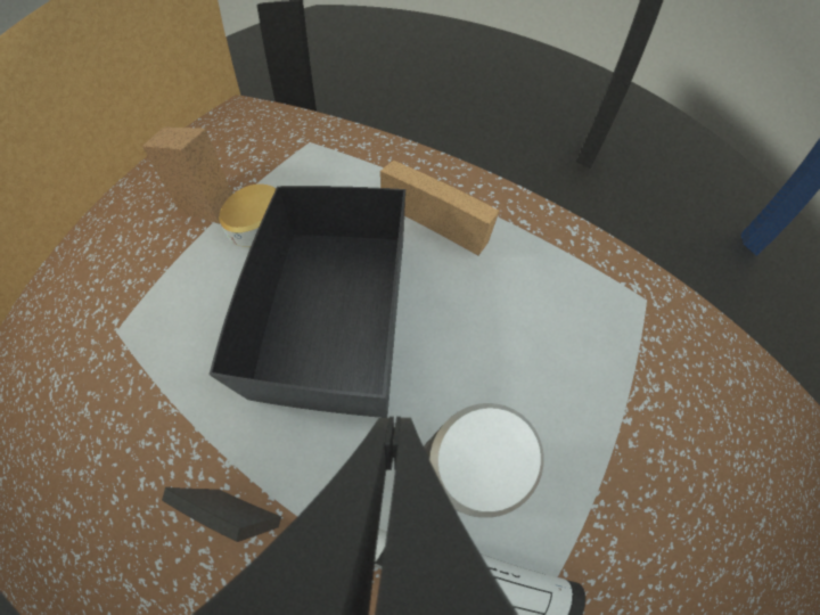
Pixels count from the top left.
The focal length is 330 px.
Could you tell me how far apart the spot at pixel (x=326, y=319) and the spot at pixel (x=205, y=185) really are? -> 9.2 inches
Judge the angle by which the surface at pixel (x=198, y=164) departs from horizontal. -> 90 deg
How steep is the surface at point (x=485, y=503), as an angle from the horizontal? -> 0 deg
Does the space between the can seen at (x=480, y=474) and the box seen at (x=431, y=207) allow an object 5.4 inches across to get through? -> yes
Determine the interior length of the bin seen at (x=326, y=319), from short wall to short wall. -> 7.9 inches
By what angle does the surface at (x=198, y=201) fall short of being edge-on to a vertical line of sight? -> 0 deg
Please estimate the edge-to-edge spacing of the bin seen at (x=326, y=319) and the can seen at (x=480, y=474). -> 1.6 inches
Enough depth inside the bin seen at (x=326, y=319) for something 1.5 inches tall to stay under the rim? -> yes
